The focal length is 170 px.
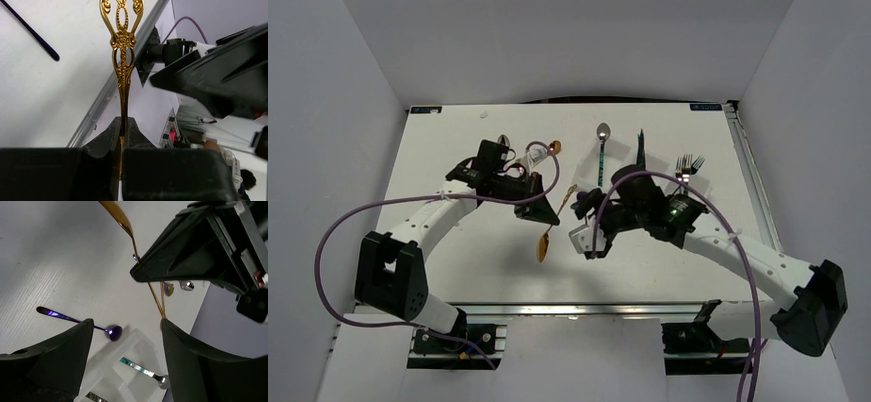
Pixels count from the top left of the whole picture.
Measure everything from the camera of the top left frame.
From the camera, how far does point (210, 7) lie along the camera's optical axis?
62.8 centimetres

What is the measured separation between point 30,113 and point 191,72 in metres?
0.245

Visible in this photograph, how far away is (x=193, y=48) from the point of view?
1.476ft

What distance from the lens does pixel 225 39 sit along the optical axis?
0.166 m

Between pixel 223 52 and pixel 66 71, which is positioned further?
pixel 66 71

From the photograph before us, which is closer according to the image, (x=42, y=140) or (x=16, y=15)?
(x=16, y=15)

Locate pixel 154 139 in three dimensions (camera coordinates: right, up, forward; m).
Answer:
(0.109, -0.172, 0.761)

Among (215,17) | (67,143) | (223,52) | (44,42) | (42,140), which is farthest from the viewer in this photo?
(215,17)

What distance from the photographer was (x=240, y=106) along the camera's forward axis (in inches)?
7.63

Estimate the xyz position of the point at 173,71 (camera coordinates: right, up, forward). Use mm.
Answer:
(52, 37, 198)

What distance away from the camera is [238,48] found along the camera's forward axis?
127mm

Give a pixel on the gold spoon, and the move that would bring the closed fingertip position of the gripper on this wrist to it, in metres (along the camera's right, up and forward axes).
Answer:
[123, 46], offset (0.000, 0.055, -0.035)

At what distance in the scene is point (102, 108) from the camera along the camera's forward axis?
0.404m

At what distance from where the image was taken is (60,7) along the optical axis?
0.893 ft

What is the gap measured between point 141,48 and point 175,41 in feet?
0.354

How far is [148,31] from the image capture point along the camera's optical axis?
0.541 m

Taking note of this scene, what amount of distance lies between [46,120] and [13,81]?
0.083 m

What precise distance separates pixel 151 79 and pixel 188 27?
25.89 inches
